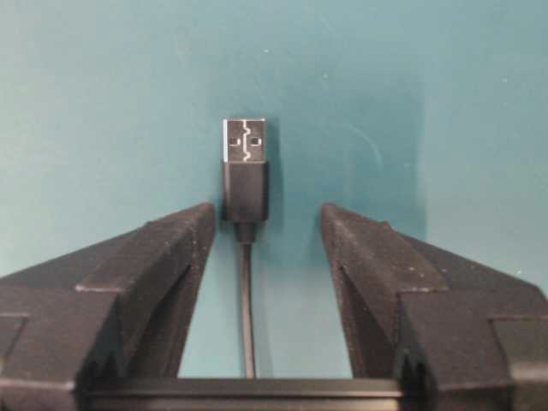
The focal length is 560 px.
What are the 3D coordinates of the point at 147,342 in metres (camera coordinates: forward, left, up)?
(0.119, 0.026, -0.028)

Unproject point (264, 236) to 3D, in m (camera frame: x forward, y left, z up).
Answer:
(0.156, 0.002, -0.007)

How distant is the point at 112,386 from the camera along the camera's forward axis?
0.08m

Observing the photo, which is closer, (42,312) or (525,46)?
(42,312)

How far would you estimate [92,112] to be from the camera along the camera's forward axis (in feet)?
0.47

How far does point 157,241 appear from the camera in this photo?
115mm

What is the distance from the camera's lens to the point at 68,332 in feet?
0.26

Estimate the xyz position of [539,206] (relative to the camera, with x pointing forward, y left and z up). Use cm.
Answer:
(15.8, -7.6, 0.2)

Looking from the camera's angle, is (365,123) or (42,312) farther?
(365,123)

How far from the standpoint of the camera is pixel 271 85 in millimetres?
145

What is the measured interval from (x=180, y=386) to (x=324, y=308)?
0.298 ft

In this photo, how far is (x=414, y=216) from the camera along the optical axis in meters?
0.16

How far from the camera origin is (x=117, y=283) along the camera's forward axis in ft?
0.30

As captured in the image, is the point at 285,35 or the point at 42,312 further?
the point at 285,35

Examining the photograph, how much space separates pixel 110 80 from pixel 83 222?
0.04 meters

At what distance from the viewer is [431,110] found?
149 millimetres

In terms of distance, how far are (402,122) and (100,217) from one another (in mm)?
85

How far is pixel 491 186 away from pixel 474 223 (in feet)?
0.04

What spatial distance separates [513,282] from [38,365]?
0.07 metres

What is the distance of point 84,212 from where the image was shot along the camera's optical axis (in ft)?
0.49

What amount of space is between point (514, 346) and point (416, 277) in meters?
0.02
